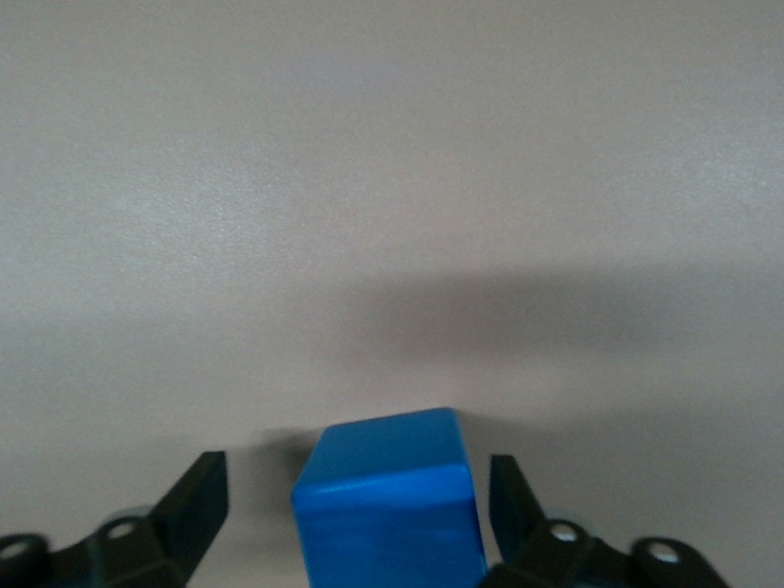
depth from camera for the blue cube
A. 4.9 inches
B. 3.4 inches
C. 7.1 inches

A

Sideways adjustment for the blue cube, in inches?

0.3 inches right

